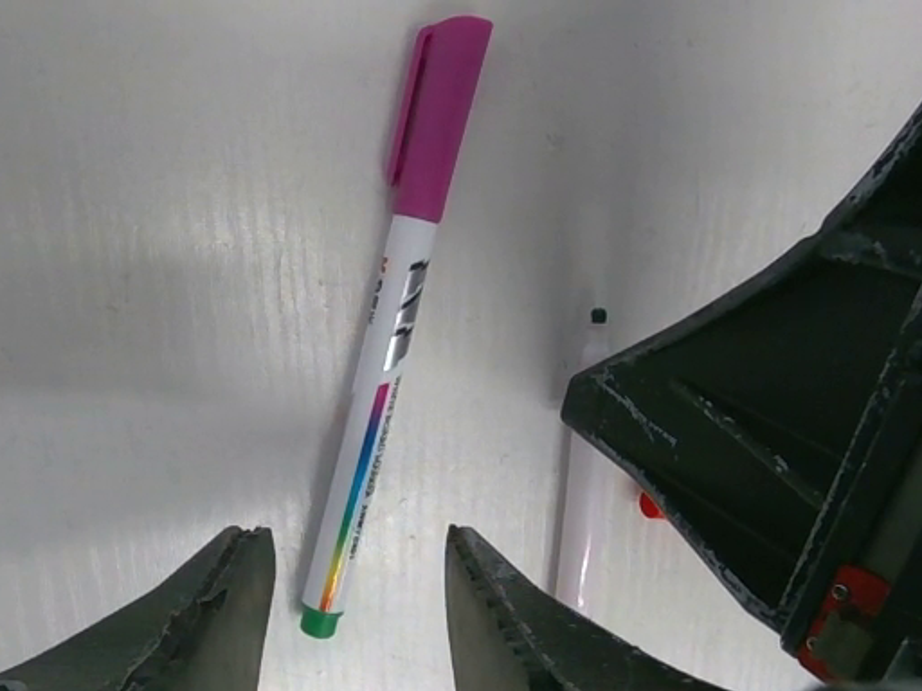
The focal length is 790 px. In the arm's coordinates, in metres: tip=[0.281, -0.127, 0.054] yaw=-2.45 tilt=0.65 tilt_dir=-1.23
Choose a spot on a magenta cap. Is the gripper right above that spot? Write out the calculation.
Magenta cap: at (454, 40)
Where the gripper would land: (315, 476)
Offset right in the picture ≈ 0.028 m
Offset up in the picture ≈ 0.094 m
Picture right, in the arm's axes = (cos(yaw), sin(yaw)) = (cos(-2.45), sin(-2.45)) = (-0.770, -0.638)
Picture up, in the arm's axes = (-sin(yaw), cos(yaw)) = (0.638, -0.770)
Move = offset right * picture right + offset up * picture up = 0.028 * (-0.770, -0.638) + 0.094 * (0.638, -0.770) = (0.038, -0.090) m
New position = tip + move = (0.281, -0.127) + (0.038, -0.090) = (0.319, -0.217) m
Distance to move = sqrt(0.038^2 + (-0.090)^2) = 0.098 m
Lined up (within 0.02 m)? 0.098 >= 0.02, so no
